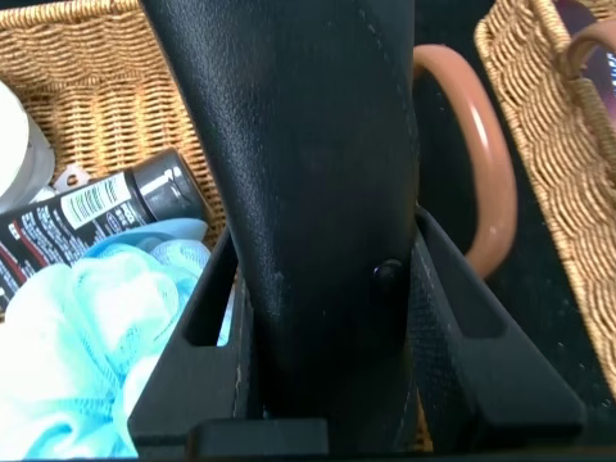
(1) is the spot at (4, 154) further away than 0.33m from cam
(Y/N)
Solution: N.
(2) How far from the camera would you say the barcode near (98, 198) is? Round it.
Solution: 0.22m.
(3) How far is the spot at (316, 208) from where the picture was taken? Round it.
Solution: 0.08m.
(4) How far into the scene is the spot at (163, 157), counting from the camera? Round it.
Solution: 0.22m.
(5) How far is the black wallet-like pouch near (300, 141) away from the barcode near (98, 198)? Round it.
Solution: 0.18m.
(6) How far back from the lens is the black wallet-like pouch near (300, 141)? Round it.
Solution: 0.08m.
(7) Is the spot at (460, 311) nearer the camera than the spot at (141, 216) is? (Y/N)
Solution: Y.
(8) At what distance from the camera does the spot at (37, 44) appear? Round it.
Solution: 0.24m.
